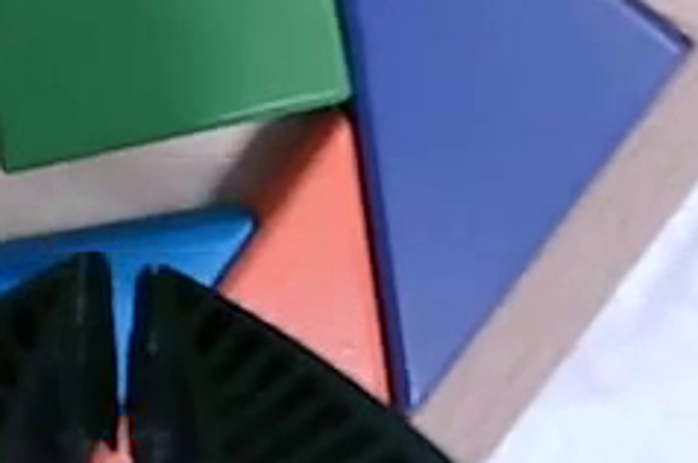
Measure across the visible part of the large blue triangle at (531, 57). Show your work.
True size: about 3.3 cm
Edge pixels: (353, 85), (680, 35)
Apparent size = sqrt((680 - 353)^2 + (85 - 35)^2) = 331 px
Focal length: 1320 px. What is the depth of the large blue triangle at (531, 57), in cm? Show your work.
Distance = focal length * true size / apparent size = 1320 * 3.3 / 331 = 13.2 cm
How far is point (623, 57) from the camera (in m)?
0.130
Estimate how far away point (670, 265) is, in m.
0.143
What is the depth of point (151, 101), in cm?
12.6
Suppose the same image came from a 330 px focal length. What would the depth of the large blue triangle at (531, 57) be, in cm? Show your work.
Distance = focal length * true size / apparent size = 330 * 3.3 / 331 = 3.3 cm
